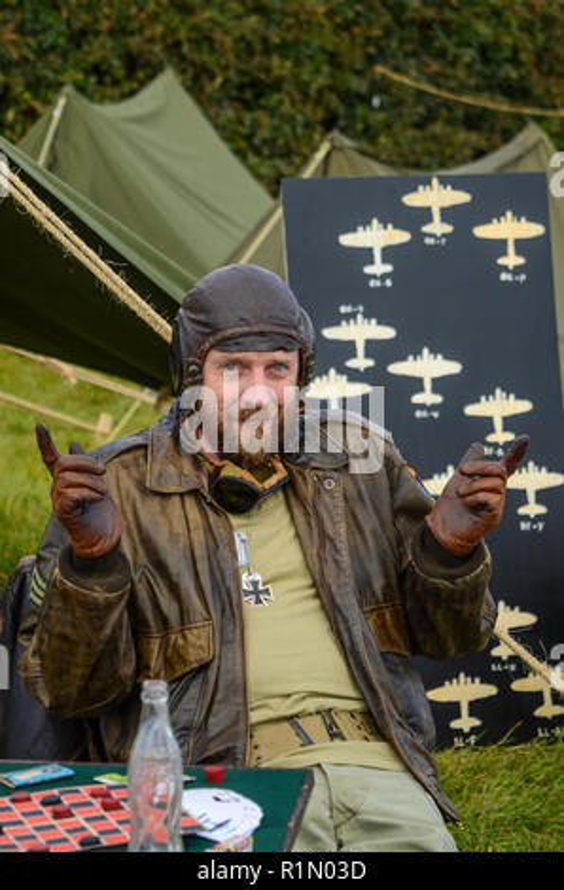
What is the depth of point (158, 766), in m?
1.860
